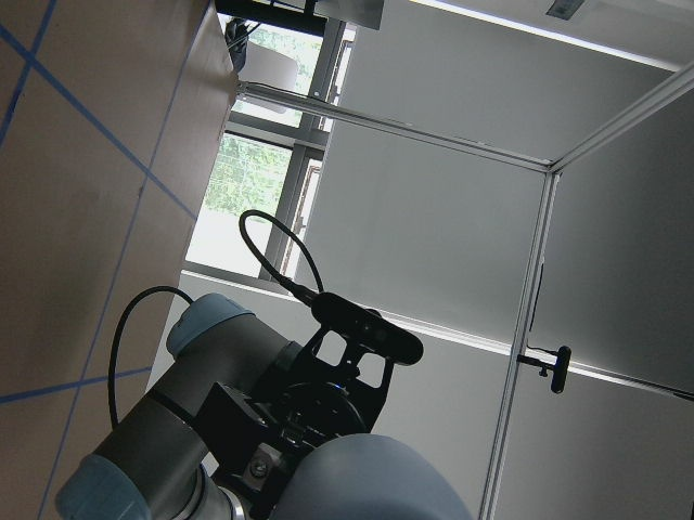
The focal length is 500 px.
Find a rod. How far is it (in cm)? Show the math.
Position in the image: (290, 100)
Endpoints: (239, 87), (550, 165)
Size in pixels = √((550 − 239)² + (165 − 87)²) = 321 px
Physical size ≈ 89.3 cm
Depth = focal length × physical size / size in pixels = 500 × 89.3 / 321 = 139.1 cm
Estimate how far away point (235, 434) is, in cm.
26.3
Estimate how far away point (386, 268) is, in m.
2.621
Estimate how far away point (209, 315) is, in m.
0.489
